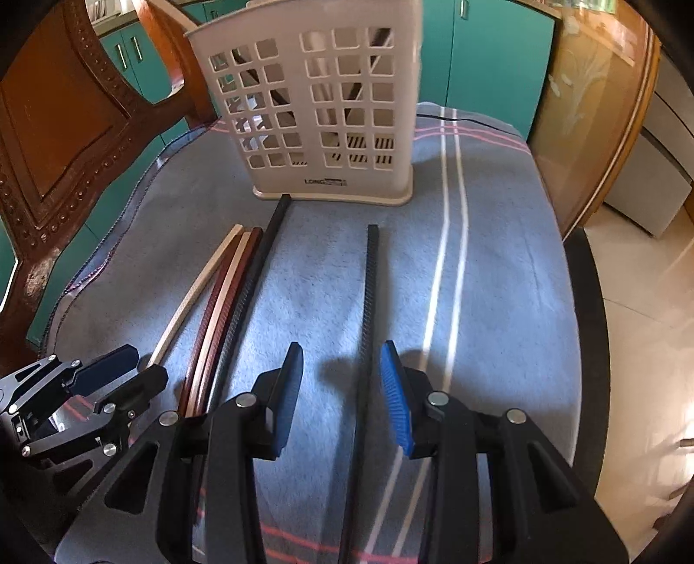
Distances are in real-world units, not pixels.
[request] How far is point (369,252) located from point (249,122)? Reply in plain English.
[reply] In the real scene, point (369,252) and point (249,122) are separated by 11.4 centimeters, point to point.
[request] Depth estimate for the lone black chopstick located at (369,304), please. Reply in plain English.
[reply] Measured from the camera, the lone black chopstick located at (369,304) is 13.4 centimeters away.
